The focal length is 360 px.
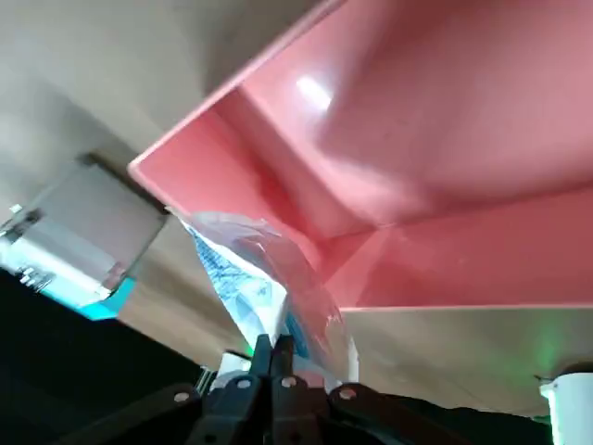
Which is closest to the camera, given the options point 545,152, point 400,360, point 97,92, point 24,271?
point 545,152

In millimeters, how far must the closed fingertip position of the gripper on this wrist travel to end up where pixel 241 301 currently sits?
27

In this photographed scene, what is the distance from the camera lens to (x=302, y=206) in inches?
16.13

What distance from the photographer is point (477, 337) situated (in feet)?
1.741

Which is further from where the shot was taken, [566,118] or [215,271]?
[566,118]

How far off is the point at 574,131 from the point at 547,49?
6.5cm

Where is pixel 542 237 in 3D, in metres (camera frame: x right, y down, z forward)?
(0.189, 0.011, 0.274)

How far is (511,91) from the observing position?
23.8cm

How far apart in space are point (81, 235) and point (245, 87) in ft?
1.075

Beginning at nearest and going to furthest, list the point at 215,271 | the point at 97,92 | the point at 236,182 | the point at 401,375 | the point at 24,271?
the point at 215,271 < the point at 236,182 < the point at 97,92 < the point at 24,271 < the point at 401,375

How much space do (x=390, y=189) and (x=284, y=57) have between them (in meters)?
0.157

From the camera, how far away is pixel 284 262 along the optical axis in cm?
16.8

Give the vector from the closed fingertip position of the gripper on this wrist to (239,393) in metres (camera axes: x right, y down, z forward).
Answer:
(-0.008, -0.006, -0.053)

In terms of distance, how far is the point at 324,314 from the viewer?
0.173 meters

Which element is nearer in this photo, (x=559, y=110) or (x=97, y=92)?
(x=559, y=110)

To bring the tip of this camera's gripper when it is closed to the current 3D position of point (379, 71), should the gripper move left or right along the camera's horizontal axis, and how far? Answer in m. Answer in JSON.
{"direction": "right", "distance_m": 0.068}

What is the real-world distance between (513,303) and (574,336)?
0.864ft

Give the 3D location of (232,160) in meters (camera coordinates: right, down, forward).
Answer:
(-0.066, -0.064, 0.361)

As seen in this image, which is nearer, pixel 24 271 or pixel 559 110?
pixel 559 110

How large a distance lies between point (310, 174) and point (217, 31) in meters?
0.158

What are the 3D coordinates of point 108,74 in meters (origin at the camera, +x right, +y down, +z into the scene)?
(-0.201, -0.159, 0.380)

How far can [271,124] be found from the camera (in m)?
0.343

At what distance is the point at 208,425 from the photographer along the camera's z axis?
82 mm

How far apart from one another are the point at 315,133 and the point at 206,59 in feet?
0.381

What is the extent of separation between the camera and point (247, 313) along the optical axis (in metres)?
0.160

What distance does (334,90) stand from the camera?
0.288m

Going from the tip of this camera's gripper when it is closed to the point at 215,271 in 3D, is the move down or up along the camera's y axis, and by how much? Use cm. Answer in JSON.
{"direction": "up", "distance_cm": 3.2}
